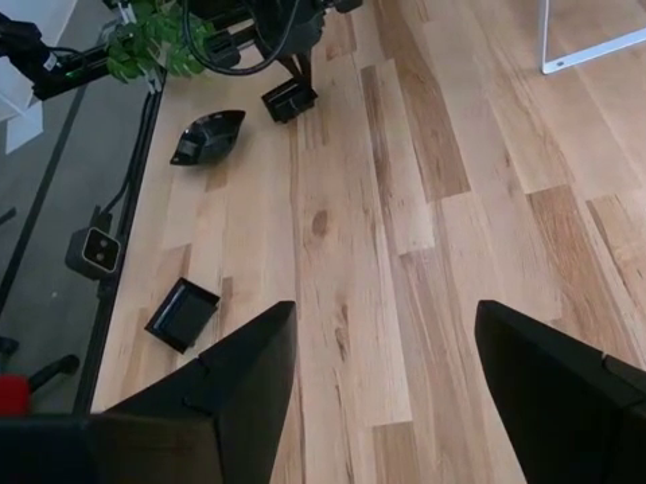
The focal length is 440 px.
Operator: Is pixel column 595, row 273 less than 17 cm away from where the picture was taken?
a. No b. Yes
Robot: a
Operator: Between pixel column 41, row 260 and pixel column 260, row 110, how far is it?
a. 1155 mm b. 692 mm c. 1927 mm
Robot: c
